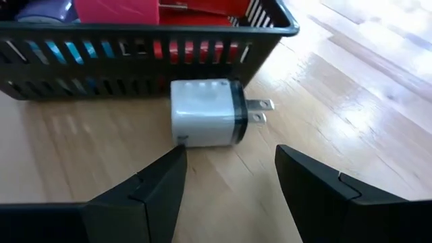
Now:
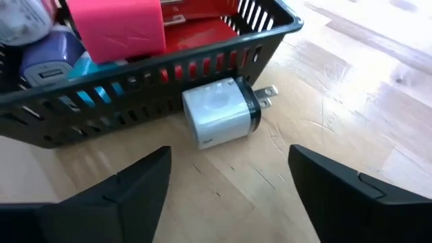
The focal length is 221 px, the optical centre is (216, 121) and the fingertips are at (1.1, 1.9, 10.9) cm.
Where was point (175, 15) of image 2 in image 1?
[179, 1]
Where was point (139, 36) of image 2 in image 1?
[131, 8]
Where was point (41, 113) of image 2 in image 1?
[26, 54]
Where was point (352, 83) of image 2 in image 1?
[346, 93]
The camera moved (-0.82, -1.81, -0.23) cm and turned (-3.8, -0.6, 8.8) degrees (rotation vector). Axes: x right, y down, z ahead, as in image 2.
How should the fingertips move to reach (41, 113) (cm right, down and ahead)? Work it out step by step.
Match in image 1: (26, 54)
Lens distortion: small
Without the rotation = (26, 54) rotated by (3.8, 0.6, -8.8) degrees = (17, 69)
Disparity in y = 69 - 113 = -44 px
Pixels from centre = 69 - 121 = -52 px
Depth = (focal length × move down - pixels from centre × move ahead) / disparity = (221 × (-1.81) - (-52) × (-0.23)) / (-44) = (-400.01 - 11.96) / (-44) = -411.97 / (-44) = 9.4 cm
Right of the camera = (x - centre x) × depth / focal length = (41 - 216) × 9.4 / 221 = -7.4 cm
Down from the camera = (y - centre y) × depth / focal length = (113 - 121) × 9.4 / 221 = -0.3 cm
Offset = (right, down, depth) - fingertips = (-7.4, -0.3, 9.4) - (1.1, 1.9, 10.9) = (-8.5, -2.2, -1.5) cm
Is that point where the fingertips would close? no
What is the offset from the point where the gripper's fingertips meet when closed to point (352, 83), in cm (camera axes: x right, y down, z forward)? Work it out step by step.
Match in image 1: (346, 93)
Lens distortion: small
Without the rotation = (346, 93) rotated by (3.8, 0.6, -8.8) degrees = (344, 58)
Disparity in y = 58 - 83 = -25 px
Pixels from centre = 58 - 121 = -63 px
Depth = (focal length × move down - pixels from centre × move ahead) / disparity = (221 × (-1.81) - (-63) × (-0.23)) / (-25) = (-400.01 - 14.49) / (-25) = -414.5 / (-25) = 16.6 cm
Right of the camera ≈ 10.4 cm
Down from the camera ≈ -2.9 cm
Offset = (right, down, depth) - fingertips = (10.4, -2.9, 16.6) - (1.1, 1.9, 10.9) = (9.3, -4.8, 5.7) cm
Is that point where the fingertips would close? no
